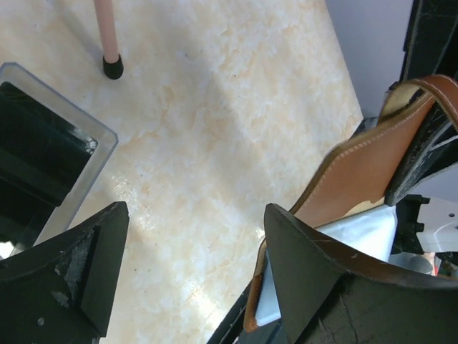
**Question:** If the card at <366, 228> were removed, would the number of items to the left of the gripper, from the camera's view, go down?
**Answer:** No.

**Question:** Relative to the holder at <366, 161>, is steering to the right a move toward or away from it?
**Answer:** Toward.

